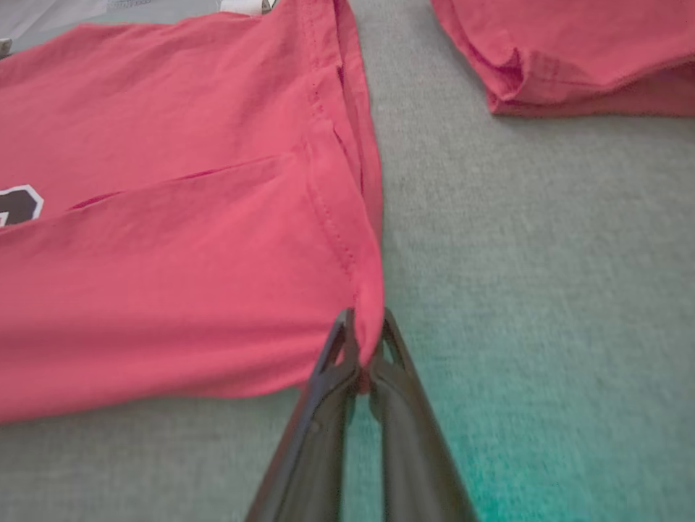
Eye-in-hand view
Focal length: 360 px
Prompt: Tell me if the garment near column 148, row 275 is beyond 260 mm from the camera.
Options: Yes | No
Response: No

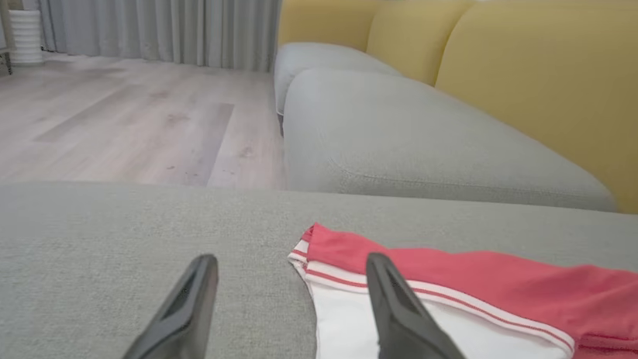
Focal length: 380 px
Prompt: Tell me if the surface at column 74, row 6 is beyond 5800 mm from the camera.
Options: No | Yes
Response: No

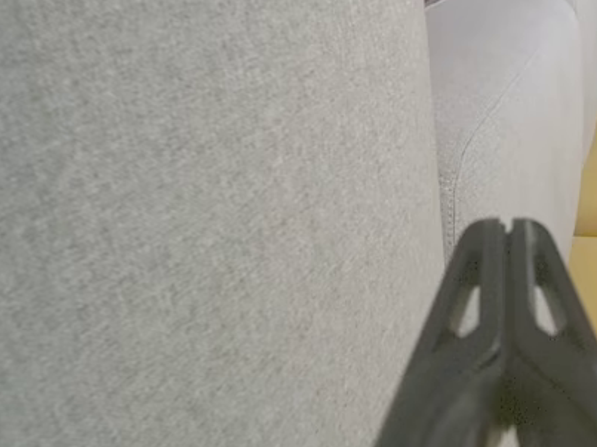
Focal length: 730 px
Prompt: Tell me if the surface at column 305, row 88 is beyond 300 mm from the camera.
Options: Yes | No
Response: No

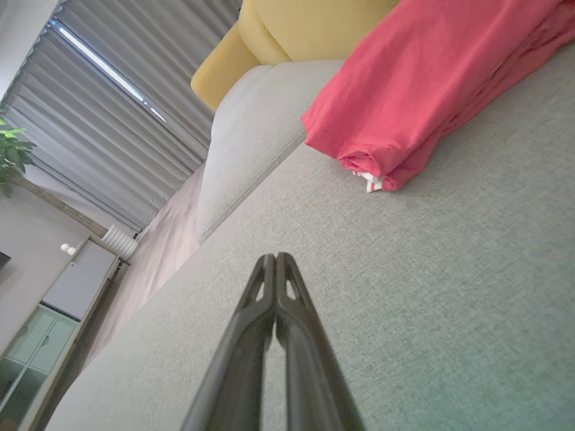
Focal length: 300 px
Prompt: Tell me if the red garment near column 428, row 89 is beyond 500 mm from the camera.
Options: No | Yes
Response: No

